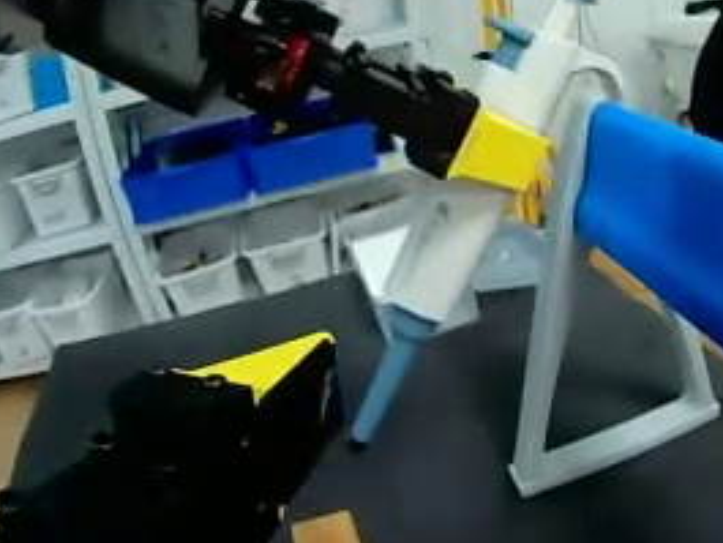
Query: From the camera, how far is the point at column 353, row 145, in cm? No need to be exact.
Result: Around 180 centimetres.
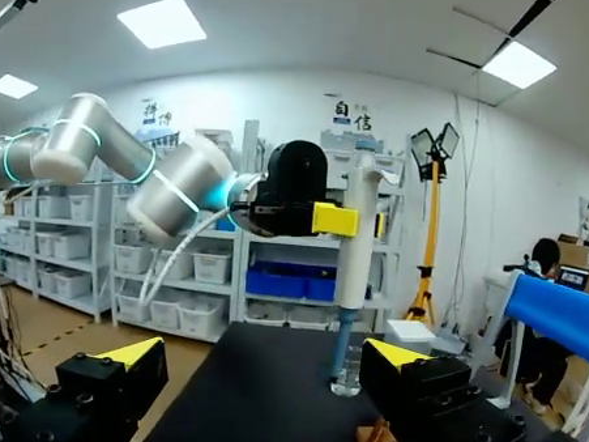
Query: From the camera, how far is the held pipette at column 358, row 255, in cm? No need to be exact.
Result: Around 22 centimetres.
